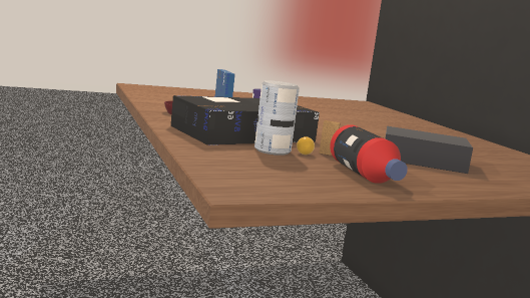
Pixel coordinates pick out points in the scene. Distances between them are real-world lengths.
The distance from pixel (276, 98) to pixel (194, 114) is 0.165 meters.
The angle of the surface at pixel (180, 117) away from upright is 0°.
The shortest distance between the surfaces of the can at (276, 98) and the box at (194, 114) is 0.021 meters.
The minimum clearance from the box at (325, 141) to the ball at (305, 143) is 0.020 meters.
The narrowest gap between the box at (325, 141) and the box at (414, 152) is 0.088 meters.
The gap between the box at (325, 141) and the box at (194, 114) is 0.075 meters.
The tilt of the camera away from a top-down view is 77°.
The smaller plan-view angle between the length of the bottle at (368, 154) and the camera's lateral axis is 72°.
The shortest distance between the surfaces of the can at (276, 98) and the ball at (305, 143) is 0.008 meters.
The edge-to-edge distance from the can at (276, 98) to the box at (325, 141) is 0.056 meters.
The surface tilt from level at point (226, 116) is 89°.
